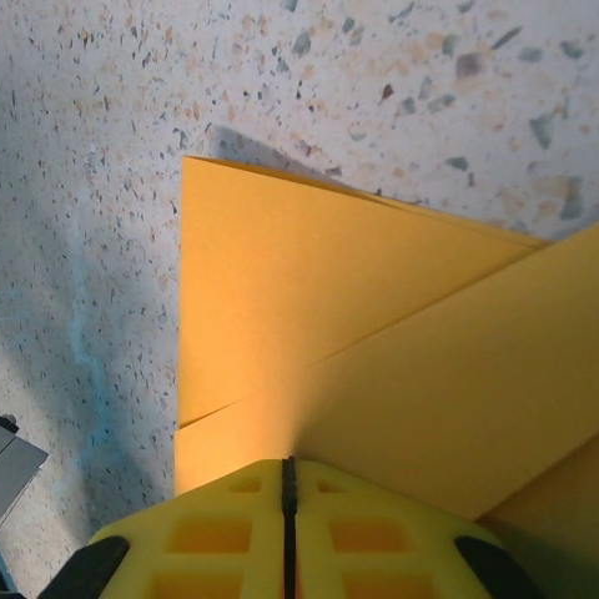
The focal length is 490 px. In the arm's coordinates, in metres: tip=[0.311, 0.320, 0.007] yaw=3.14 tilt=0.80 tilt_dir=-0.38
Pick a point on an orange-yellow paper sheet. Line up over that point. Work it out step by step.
Orange-yellow paper sheet: at (286, 418)
Where the gripper would land: (302, 479)
Offset right in the picture ≈ -0.001 m
Offset up in the picture ≈ 0.014 m
Picture right, in the arm's axes = (cos(yaw), sin(yaw)) = (cos(3.14), sin(3.14)) = (-1.000, 0.002)
Picture up, in the arm's axes = (-sin(yaw), cos(yaw)) = (-0.002, -1.000)
Move = offset right * picture right + offset up * picture up = -0.001 * (-1.000, 0.002) + 0.014 * (-0.002, -1.000) = (0.001, -0.014) m
Target = tip + move = (0.311, 0.320) + (0.001, -0.014) = (0.312, 0.306) m
Length of the move = sqrt(0.001^2 + (-0.014)^2) = 0.014 m
Lined up before the move (within 0.02 m)? 0.014 < 0.02, so yes
